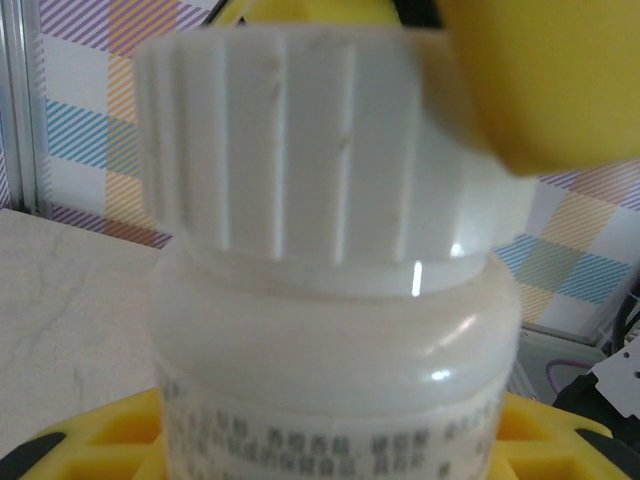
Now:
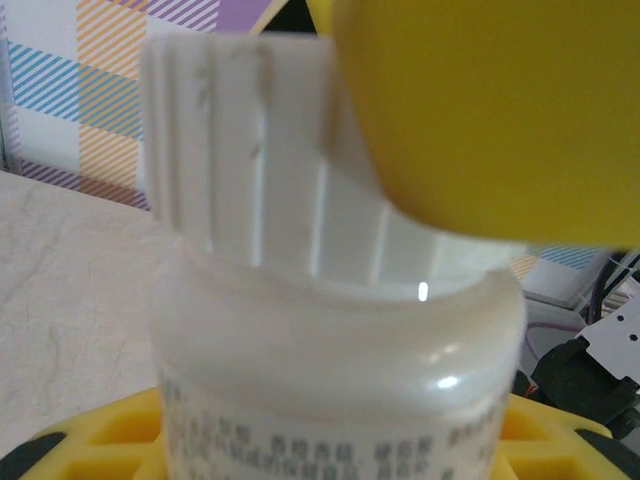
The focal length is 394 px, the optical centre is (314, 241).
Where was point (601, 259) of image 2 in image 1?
[620, 294]
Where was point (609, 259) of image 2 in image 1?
[628, 294]
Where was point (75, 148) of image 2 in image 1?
[102, 193]
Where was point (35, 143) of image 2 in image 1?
[65, 189]
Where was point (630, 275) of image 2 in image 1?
out of view
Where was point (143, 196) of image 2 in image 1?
[164, 237]
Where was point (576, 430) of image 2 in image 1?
on the gripper
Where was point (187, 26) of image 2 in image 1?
hidden
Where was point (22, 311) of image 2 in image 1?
[50, 352]
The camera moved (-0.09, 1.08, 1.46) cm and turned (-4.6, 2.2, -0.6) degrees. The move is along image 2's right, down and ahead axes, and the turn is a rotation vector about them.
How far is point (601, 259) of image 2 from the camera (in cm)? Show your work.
In image 1: (620, 294)
Lens distortion: small
Corrected for the turn = (620, 294) rotated by (4.6, -2.2, 0.6) degrees = (594, 264)
Shift in x = 594 - 601 = -7 px, too small to triangulate
Estimated depth ~ 68.1 cm
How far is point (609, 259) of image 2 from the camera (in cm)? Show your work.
In image 1: (628, 294)
Lens distortion: small
Corrected for the turn = (628, 294) rotated by (4.6, -2.2, 0.6) degrees = (601, 264)
Shift in x = 601 - 609 = -8 px, too small to triangulate
Estimated depth ~ 67.3 cm
